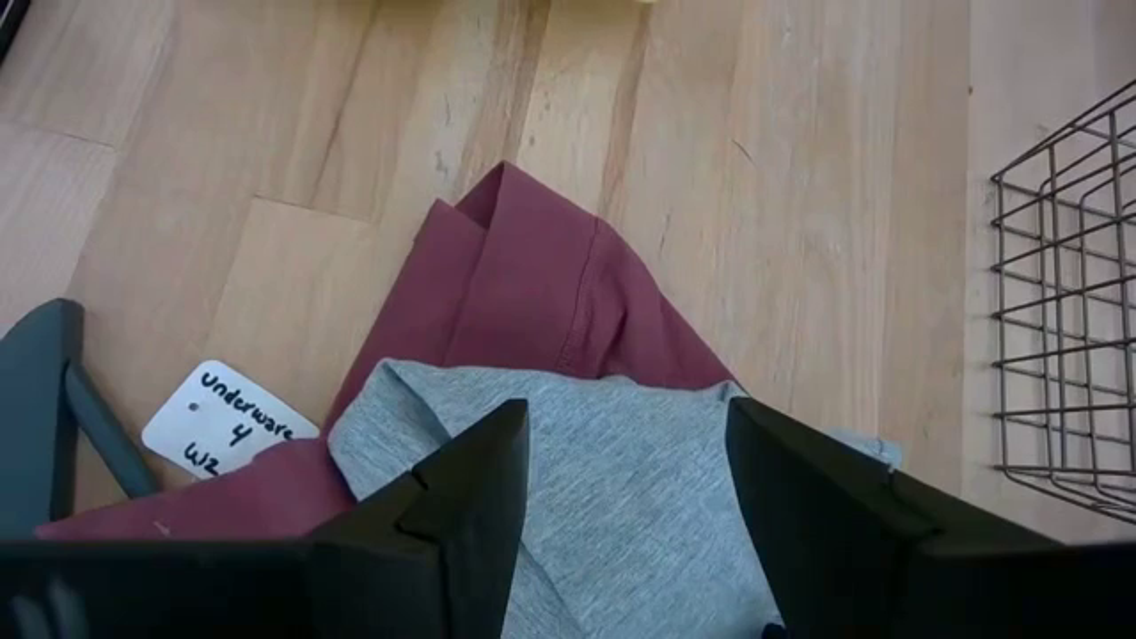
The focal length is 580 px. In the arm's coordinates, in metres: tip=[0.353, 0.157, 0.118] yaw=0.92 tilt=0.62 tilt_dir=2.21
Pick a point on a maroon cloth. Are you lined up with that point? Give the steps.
Maroon cloth: at (535, 286)
Spot straight below the gripper: (562, 434)
Offset right in the picture ≈ -0.004 m
Offset up in the picture ≈ 0.057 m
Picture right, in the arm's axes = (cos(yaw), sin(yaw)) = (cos(0.92), sin(0.92)) = (0.606, 0.796)
Picture up, in the arm's axes = (-sin(yaw), cos(yaw)) = (-0.796, 0.606)
Move = offset right · picture right + offset up · picture up = -0.004 · (0.606, 0.796) + 0.057 · (-0.796, 0.606) = (-0.048, 0.031) m
Target = tip + move = (0.353, 0.157) + (-0.048, 0.031) = (0.305, 0.188) m
Length of the move = √((-0.048)² + 0.031²) = 0.057 m
Lined up (within 0.02 m)? 0.057 ≥ 0.02, so no
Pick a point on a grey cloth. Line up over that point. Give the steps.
Grey cloth: at (604, 497)
Spot straight below the gripper: (562, 434)
Offset right in the picture ≈ 0.010 m
Offset up in the picture ≈ -0.019 m
Picture right, in the arm's axes = (cos(yaw), sin(yaw)) = (cos(0.92), sin(0.92)) = (0.606, 0.796)
Picture up, in the arm's axes = (-sin(yaw), cos(yaw)) = (-0.796, 0.606)
Move = offset right · picture right + offset up · picture up = 0.010 · (0.606, 0.796) + (-0.019) · (-0.796, 0.606) = (0.021, -0.004) m
Target = tip + move = (0.353, 0.157) + (0.021, -0.004) = (0.374, 0.153) m
Length of the move = √(0.021² + (-0.004)²) = 0.021 m
Already lined up (within 0.02 m)? 0.021 ≥ 0.02, so no
